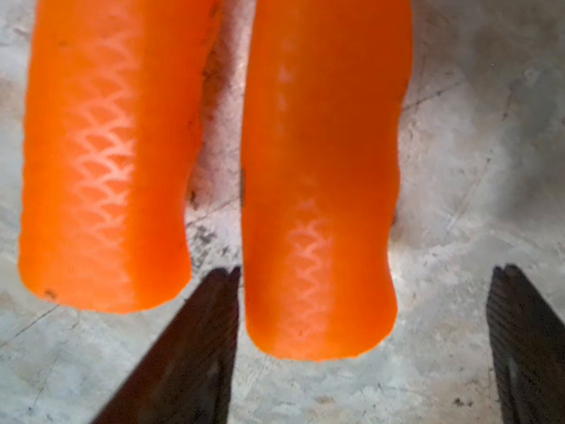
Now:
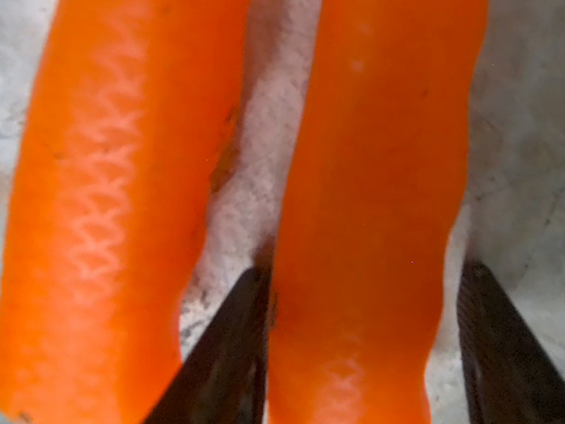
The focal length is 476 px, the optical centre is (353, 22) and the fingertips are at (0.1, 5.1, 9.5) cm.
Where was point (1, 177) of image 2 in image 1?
[3, 84]
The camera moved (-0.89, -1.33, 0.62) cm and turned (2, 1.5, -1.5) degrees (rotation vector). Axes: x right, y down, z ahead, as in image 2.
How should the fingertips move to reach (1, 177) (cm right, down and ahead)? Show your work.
Match in image 1: (3, 84)
Lens distortion: small
With the camera's turn undone = (3, 84) rotated by (-2, -1.5, 1.5) degrees = (-20, 93)
Shift in y = 93 − 177 = -84 px
Pixels from centre = 93 − 22 = 71 px
Depth = (focal length × move down − pixels from centre × move ahead) ÷ shift = (476 × (-1.33) − 71 × 0.62) ÷ (-84) = (-633.08 − 44.02) ÷ (-84) = -677.1 ÷ (-84) = 8.1 cm
Right of the camera = (x − centre x) × depth ÷ focal length = (1 − 353) × 8.1 ÷ 476 = -6.0 cm
Down from the camera = (y − centre y) × depth ÷ focal length = (177 − 22) × 8.1 ÷ 476 = 2.6 cm
Offset = (right, down, depth) − fingertips = (-6.0, 2.6, 8.1) − (0.1, 5.1, 9.5) = (-6.1, -2.5, -1.4) cm
If I closed now, would that point be between the fingertips? no
